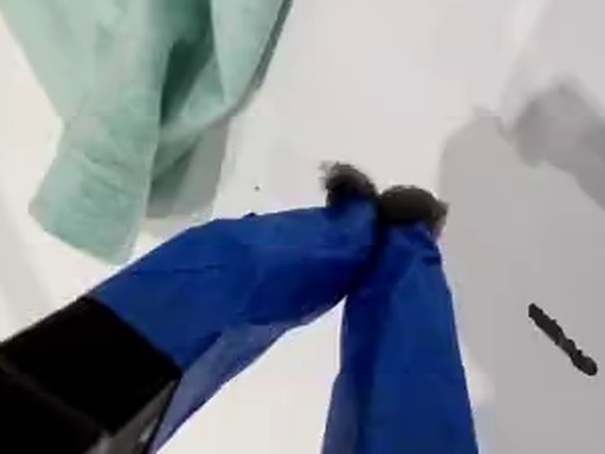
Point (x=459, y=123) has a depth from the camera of 0.210 m.
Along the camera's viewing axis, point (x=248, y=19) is 0.262 m out.
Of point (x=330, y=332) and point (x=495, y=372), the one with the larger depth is point (x=330, y=332).
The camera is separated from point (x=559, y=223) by 0.190 m.
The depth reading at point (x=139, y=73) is 0.280 m.
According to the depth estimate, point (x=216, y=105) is 0.278 m from the camera.
